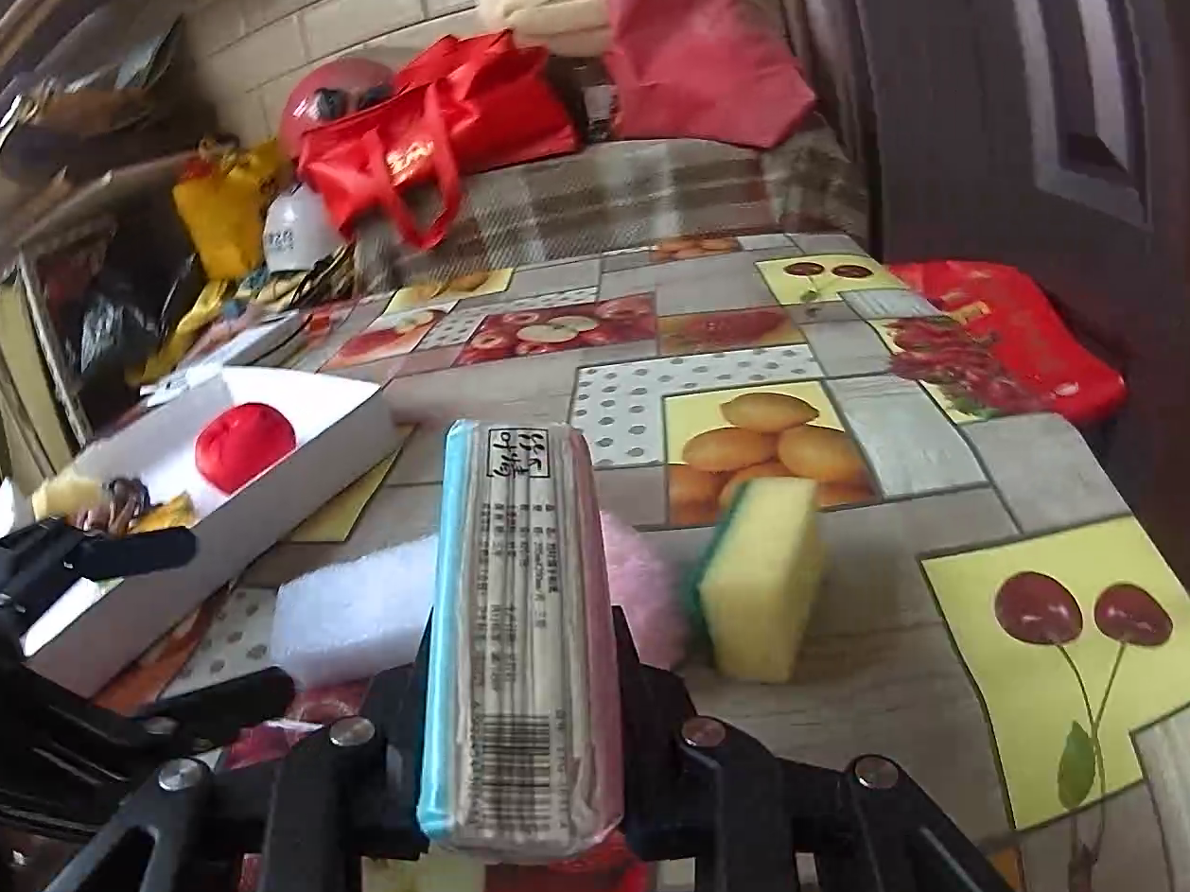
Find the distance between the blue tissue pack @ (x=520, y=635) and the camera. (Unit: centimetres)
8.1 centimetres.
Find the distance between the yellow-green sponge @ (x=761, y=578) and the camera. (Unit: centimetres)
15.4 centimetres.
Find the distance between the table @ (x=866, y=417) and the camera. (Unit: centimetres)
27.1 centimetres.
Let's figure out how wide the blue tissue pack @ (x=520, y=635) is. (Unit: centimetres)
2.6 centimetres.
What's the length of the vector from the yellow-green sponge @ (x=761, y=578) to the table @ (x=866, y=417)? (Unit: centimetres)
17.3 centimetres.
